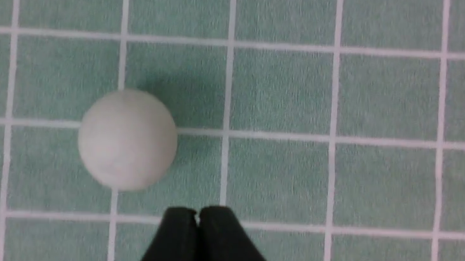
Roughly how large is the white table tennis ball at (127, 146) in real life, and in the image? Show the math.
Physical span ≈ 3.9 cm
Endpoints: (127, 89), (127, 190)
Span in pixels = 190 - 89 = 101 px
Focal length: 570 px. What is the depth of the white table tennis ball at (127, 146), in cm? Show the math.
Distance = focal length · physical span / span in pixels = 570 · 3.9 / 101 = 22.0 cm
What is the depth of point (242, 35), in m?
0.258
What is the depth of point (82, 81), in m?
0.255
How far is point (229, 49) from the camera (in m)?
0.258
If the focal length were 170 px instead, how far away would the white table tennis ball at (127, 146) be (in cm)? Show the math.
Distance = focal length · physical span / span in pixels = 170 · 3.9 / 101 = 6.6 cm
